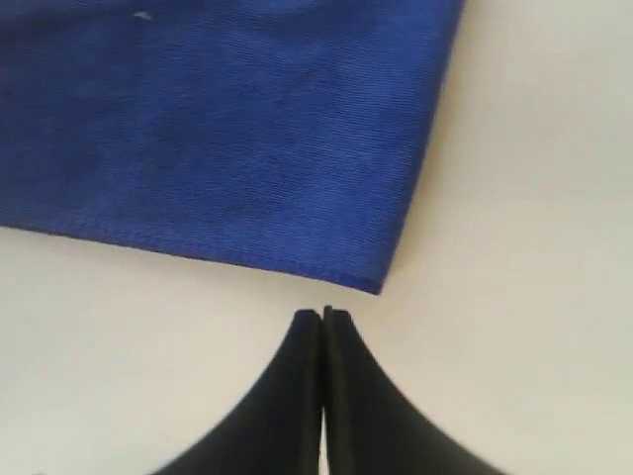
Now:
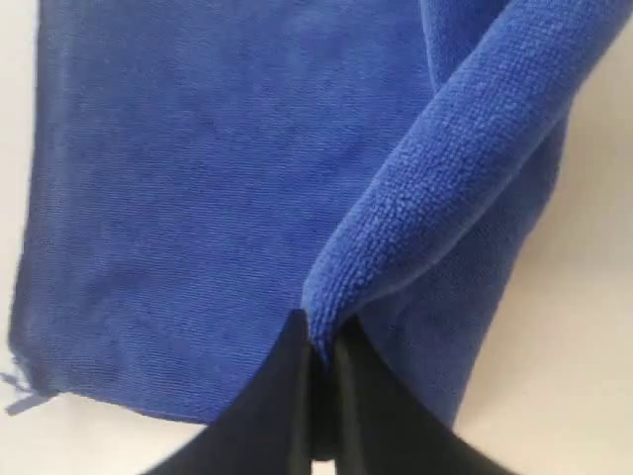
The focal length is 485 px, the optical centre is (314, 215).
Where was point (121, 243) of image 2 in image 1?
out of view
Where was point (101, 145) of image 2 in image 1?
out of view
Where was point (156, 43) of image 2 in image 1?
out of view
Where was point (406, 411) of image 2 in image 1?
on the gripper
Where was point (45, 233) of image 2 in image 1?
out of view
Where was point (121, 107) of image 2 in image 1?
out of view
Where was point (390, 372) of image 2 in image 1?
on the gripper
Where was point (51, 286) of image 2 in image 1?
out of view
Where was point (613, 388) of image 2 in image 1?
[428, 272]
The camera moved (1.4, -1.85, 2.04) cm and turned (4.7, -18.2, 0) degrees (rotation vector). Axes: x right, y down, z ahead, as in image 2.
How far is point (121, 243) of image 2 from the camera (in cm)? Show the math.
Match in image 1: out of view, so can't triangulate
Depth ≈ 23.3 cm
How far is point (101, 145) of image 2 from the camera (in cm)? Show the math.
Match in image 1: out of view, so can't triangulate
Depth ≈ 24.2 cm
